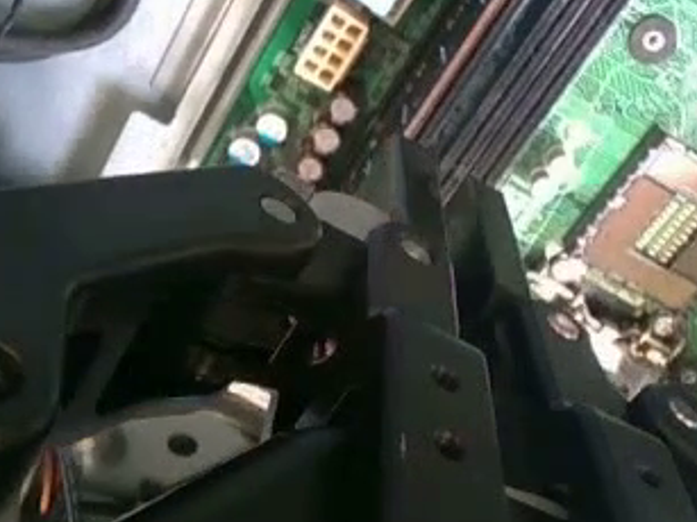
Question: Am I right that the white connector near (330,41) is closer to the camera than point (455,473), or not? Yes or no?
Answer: no

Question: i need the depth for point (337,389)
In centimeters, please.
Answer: Roughly 10 centimeters.

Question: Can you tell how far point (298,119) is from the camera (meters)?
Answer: I'd estimate 0.22 meters.

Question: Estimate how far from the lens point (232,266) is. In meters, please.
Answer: It's 0.10 meters away.

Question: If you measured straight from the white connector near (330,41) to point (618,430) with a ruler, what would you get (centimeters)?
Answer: About 13 centimeters.

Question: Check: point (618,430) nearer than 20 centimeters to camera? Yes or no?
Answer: yes

